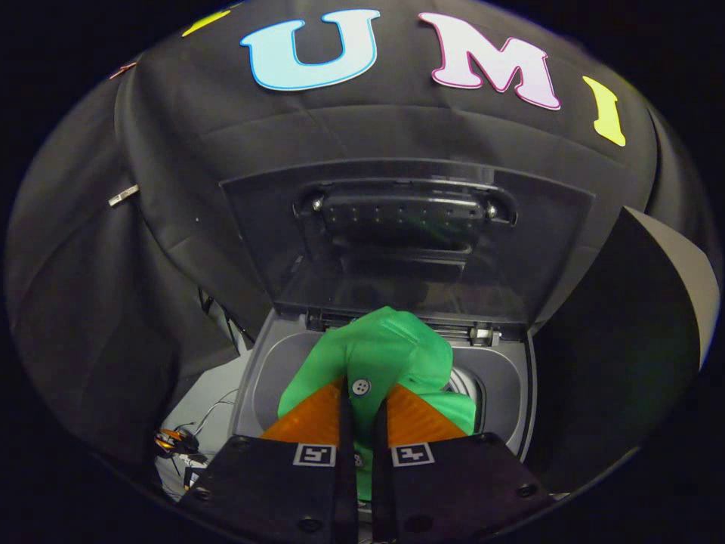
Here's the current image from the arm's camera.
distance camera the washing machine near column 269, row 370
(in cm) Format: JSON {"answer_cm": 25.9}
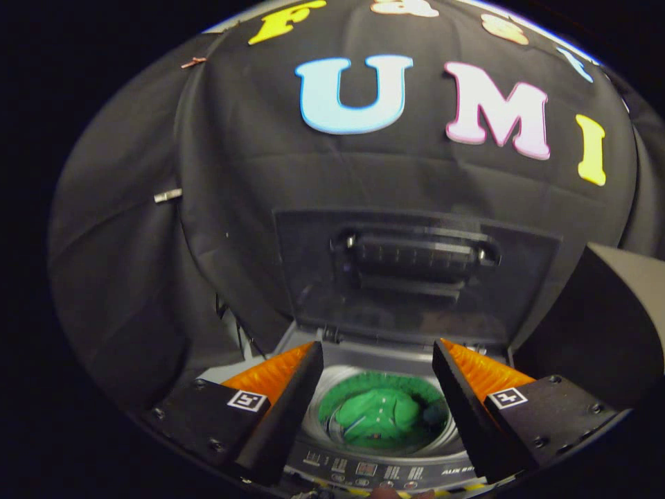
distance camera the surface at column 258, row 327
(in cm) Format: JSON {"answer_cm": 83.2}
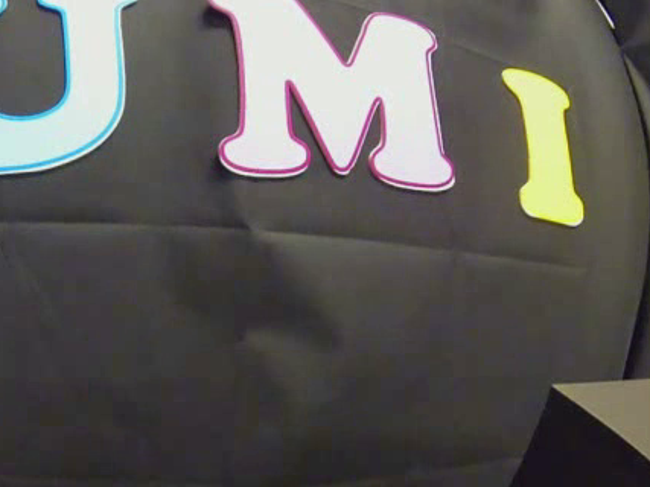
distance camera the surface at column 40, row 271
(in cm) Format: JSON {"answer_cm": 47.6}
